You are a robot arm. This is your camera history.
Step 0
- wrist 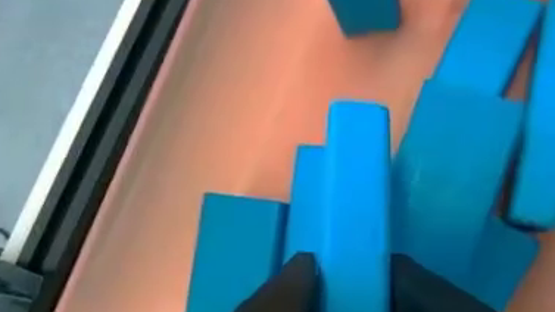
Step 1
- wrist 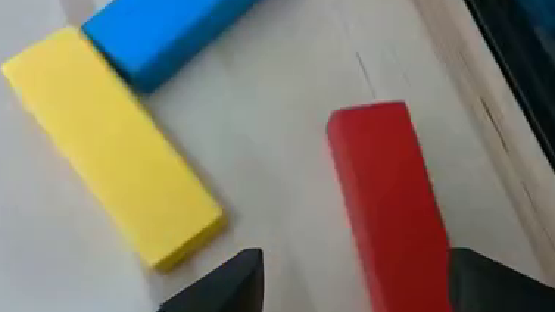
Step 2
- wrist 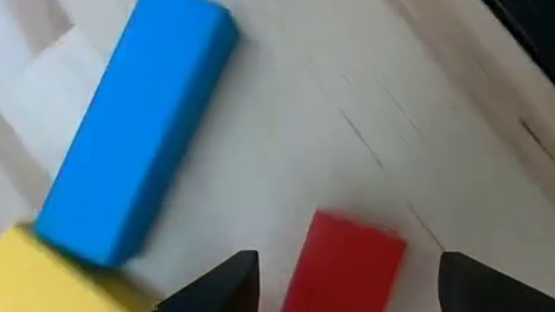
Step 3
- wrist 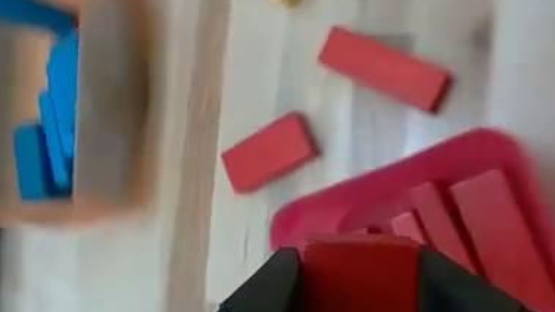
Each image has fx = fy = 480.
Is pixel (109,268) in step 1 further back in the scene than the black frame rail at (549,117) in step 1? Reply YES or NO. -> NO.
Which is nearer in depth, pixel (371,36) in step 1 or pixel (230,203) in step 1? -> Pixel (230,203) in step 1 is in front.
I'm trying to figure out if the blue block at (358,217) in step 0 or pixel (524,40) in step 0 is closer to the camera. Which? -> The blue block at (358,217) in step 0 is closer to the camera.
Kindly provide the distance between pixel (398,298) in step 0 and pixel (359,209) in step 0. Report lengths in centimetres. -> Close to 2.2 cm.
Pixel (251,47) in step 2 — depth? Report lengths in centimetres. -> I'd estimate 14.1 cm.
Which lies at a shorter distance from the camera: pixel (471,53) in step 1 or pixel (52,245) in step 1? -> Pixel (52,245) in step 1, I think.
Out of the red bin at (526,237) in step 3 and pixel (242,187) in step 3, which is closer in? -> The red bin at (526,237) in step 3 is in front.
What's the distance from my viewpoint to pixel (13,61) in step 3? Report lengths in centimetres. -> It's about 42.1 cm away.
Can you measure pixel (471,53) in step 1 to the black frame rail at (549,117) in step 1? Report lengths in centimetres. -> Roughly 3.7 cm.
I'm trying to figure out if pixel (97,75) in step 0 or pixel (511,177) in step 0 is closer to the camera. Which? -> Pixel (511,177) in step 0, it seems.
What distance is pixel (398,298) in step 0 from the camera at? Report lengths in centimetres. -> I'd say 8.6 cm.
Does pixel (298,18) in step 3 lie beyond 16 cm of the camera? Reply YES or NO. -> YES.
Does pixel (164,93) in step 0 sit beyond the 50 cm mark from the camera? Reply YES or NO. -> NO.
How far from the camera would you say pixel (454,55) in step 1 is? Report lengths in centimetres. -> It's 17.5 cm away.
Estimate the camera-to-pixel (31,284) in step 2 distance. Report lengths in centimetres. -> Somewhere near 12.7 cm.
